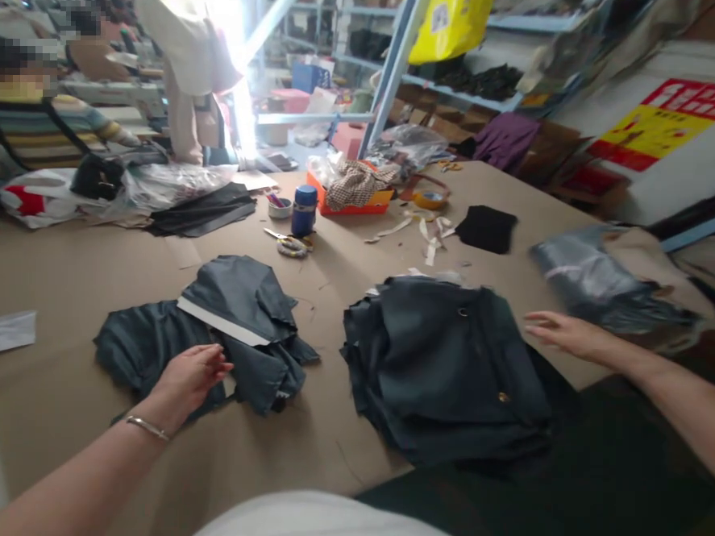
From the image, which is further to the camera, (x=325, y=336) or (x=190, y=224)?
(x=190, y=224)

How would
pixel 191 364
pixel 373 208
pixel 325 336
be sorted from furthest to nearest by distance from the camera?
pixel 373 208
pixel 325 336
pixel 191 364

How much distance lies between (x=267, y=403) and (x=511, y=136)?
240.1 cm

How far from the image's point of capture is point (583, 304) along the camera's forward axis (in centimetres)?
74.9

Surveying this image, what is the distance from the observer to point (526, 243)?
3.439ft

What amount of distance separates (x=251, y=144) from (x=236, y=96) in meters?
0.197

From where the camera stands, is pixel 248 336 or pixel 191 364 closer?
pixel 191 364

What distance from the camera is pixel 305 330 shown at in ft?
1.822

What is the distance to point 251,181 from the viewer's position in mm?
922

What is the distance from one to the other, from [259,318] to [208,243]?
0.384 metres

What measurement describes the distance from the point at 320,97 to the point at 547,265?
1.793 metres

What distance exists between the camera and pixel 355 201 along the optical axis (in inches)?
33.20

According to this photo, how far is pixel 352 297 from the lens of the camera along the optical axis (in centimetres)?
66.9

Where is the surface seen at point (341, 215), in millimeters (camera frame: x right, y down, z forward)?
(-61, -246, 908)

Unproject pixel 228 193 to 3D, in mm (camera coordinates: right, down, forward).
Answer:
(-466, -358, 844)

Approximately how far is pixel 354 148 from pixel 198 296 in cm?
119.7

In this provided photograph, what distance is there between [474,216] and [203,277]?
1060mm

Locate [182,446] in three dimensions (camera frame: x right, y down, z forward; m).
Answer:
(-0.282, 0.385, 0.360)

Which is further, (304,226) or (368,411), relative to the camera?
(304,226)

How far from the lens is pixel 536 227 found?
3.857 feet

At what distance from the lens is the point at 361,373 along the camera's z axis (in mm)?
449

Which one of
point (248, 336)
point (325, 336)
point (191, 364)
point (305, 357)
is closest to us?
point (191, 364)

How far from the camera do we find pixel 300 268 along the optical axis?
2.272 ft
